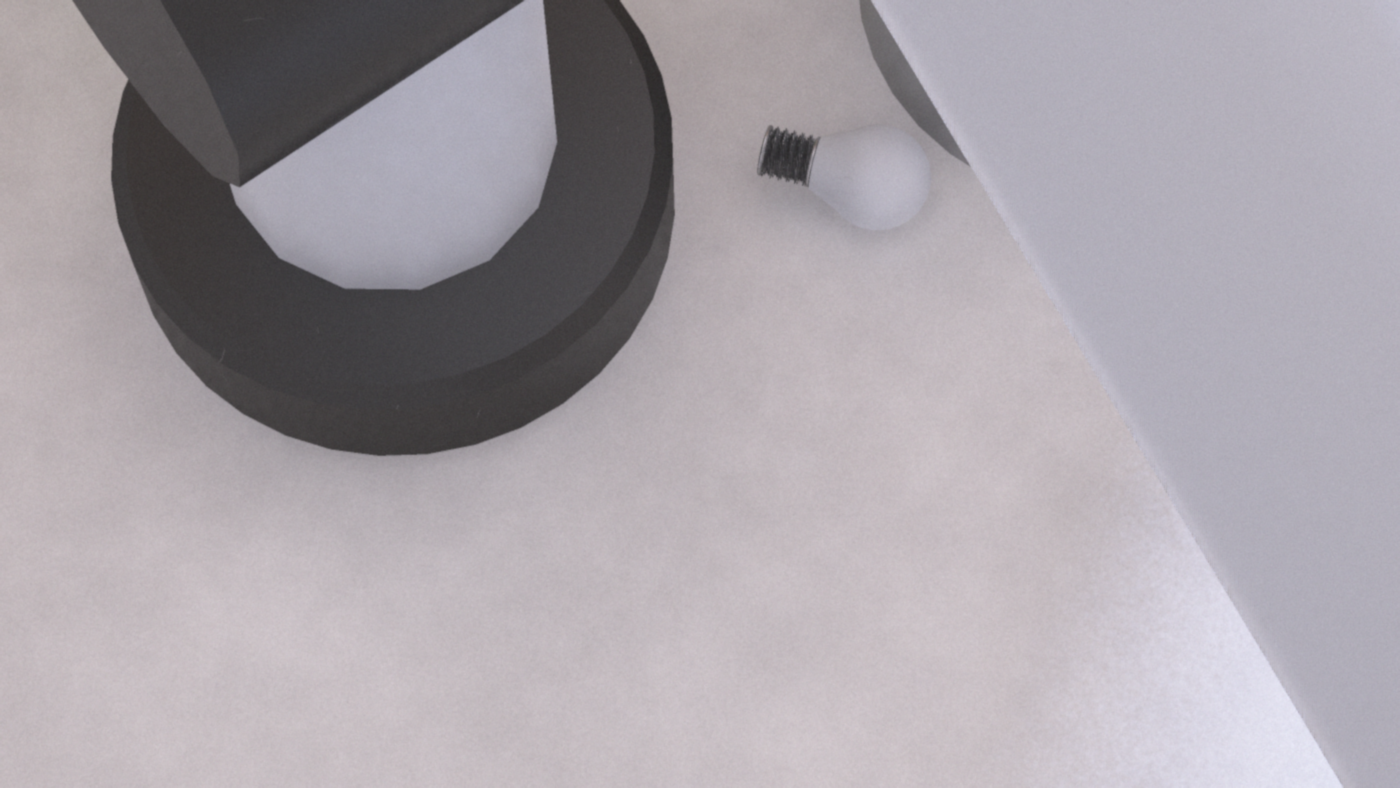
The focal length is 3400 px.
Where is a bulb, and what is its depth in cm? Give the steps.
Location: (854, 171)
Opposite edges: (761, 177), (930, 177)
Apparent span = 930 - 761 = 169 px
Real span ≈ 3.8 cm
Distance = focal length · real span / apparent span = 3400 · 3.8 / 169 = 76.4 cm
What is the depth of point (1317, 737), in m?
0.270
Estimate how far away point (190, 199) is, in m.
0.724
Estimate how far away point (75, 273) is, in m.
0.756
